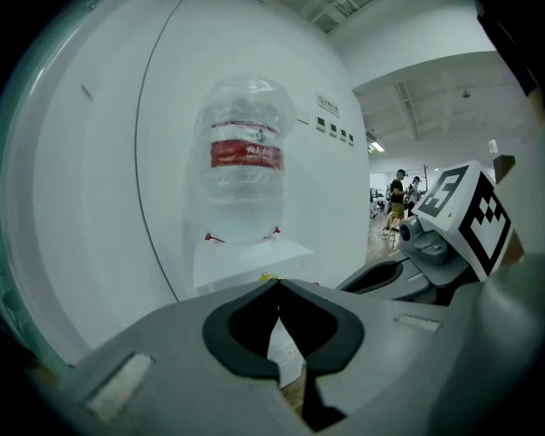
depth from camera for the spot at pixel (350, 192)
approximately 93.4 centimeters
Which of these two is further from the camera: the spot at pixel (337, 146), the spot at pixel (212, 193)?
the spot at pixel (337, 146)
how far apart the spot at pixel (386, 233) and the spot at pixel (193, 192)
approximately 378.4 centimeters
For this image, determine the depth of the spot at pixel (189, 139).
approximately 38.6 centimeters
I'd like to know which is nearer the camera: the spot at pixel (386, 233) or the spot at pixel (193, 192).
the spot at pixel (193, 192)
The spot at pixel (316, 256) — depth?
approximately 78.8 centimeters
